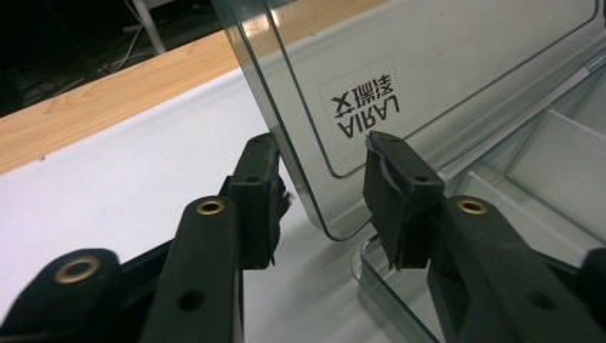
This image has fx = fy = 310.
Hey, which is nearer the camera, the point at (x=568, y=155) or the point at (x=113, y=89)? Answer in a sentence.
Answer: That would be the point at (x=568, y=155).
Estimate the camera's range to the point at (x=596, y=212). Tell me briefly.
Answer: Roughly 120 millimeters.
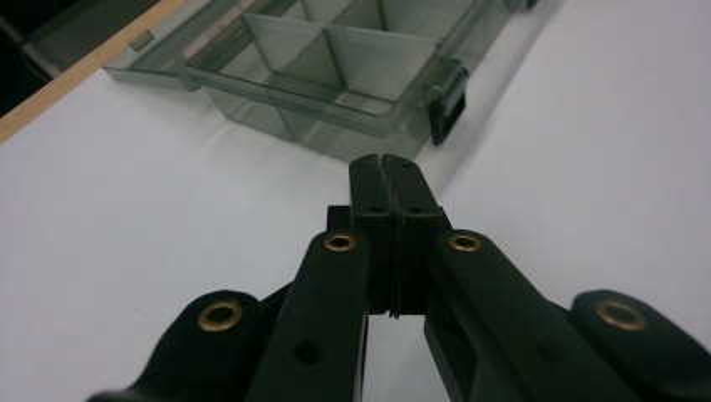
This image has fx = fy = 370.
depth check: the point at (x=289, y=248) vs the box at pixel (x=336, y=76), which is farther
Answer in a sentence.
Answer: That would be the box at pixel (x=336, y=76).
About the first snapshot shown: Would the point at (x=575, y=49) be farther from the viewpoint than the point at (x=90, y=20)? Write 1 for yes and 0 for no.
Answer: 0
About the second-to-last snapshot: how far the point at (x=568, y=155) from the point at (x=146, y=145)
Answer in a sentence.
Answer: The distance is about 205 millimeters.
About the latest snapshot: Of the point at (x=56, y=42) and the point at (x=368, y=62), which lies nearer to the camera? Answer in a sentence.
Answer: That's the point at (x=368, y=62).
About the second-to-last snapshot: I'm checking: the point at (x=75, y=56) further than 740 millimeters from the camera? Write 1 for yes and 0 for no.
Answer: 1
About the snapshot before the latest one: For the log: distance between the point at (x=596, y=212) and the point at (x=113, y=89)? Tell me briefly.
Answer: Around 314 millimeters.
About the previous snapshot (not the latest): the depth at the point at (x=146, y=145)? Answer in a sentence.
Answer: It's 184 millimeters away.
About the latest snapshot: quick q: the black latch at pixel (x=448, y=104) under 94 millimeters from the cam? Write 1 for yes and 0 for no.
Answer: 0
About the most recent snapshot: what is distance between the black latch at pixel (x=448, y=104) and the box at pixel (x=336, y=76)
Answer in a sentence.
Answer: That's roughly 76 millimeters.
